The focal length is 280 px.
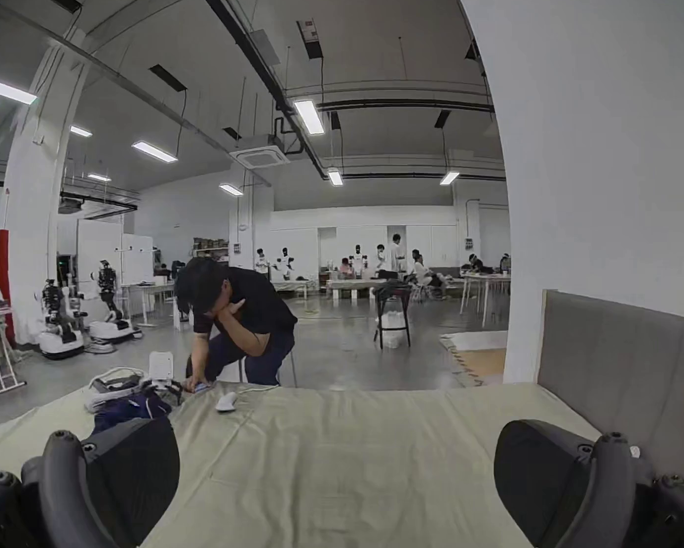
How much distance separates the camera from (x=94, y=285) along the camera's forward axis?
305.0 cm

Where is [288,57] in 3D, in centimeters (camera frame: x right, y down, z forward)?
(-106.7, -451.8, 467.1)

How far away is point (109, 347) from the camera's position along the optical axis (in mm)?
2720

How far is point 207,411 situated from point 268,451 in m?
0.325

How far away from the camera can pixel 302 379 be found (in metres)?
2.319

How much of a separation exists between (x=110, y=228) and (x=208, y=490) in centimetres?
554.7

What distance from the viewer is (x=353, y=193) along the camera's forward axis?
8328mm

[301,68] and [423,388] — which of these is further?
[301,68]

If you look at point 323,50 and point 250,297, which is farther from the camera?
point 323,50

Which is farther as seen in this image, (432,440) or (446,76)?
(446,76)

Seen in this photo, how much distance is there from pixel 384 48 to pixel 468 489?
21.222ft

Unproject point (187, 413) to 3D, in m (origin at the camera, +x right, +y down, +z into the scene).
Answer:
(-0.524, 0.466, 0.778)

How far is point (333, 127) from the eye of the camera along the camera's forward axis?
24.916 ft

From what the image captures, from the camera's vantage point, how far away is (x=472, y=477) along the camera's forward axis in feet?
1.595

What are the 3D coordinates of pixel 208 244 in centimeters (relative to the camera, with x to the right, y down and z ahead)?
(-423.2, -96.4, 824.4)

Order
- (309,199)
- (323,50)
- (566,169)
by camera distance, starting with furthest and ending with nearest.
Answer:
(309,199)
(323,50)
(566,169)

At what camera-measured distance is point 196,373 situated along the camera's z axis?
1037mm

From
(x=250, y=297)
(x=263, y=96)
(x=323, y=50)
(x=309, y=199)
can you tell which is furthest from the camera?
(x=309, y=199)

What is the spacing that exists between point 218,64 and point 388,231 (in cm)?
615.9

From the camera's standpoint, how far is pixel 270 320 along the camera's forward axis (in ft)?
4.185

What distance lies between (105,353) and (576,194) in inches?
172.05

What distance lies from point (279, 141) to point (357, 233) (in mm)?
3618

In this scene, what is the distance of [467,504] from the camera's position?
1.338 feet
